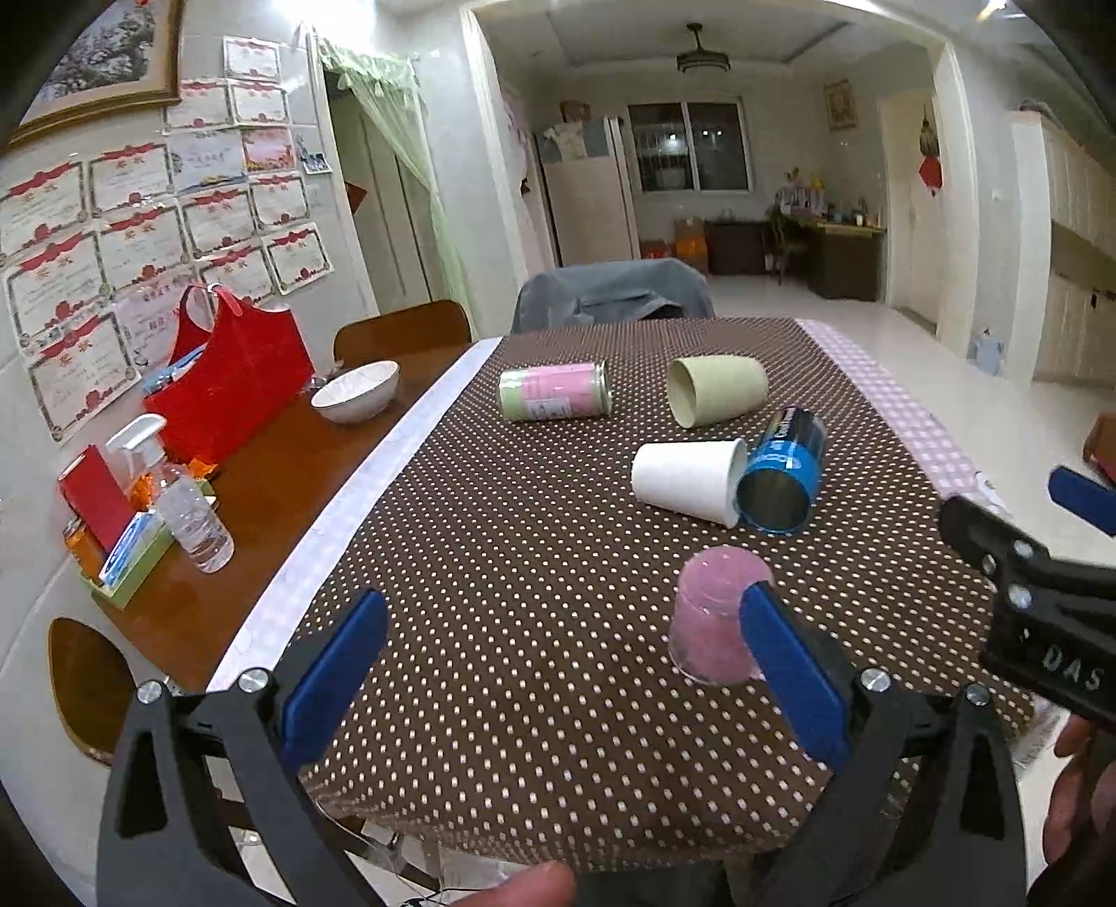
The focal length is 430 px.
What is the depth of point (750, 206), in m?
3.924
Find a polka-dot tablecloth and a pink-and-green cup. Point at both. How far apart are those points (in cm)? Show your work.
Polka-dot tablecloth: at (531, 531), depth ≈ 37.9 cm
Pink-and-green cup: at (555, 391), depth ≈ 49.7 cm
Difference in the image plane ≈ 14.6 cm
Depth difference = 49.7 - 37.9 = 11.8 cm
Straight-line distance = √(difference in the image plane² + depth difference²) = √(14.6² + 11.8²) = 18.8 cm
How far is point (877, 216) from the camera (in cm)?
260.4
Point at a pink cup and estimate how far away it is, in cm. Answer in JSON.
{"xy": [719, 621], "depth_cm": 20.5}
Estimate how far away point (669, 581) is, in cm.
30.9
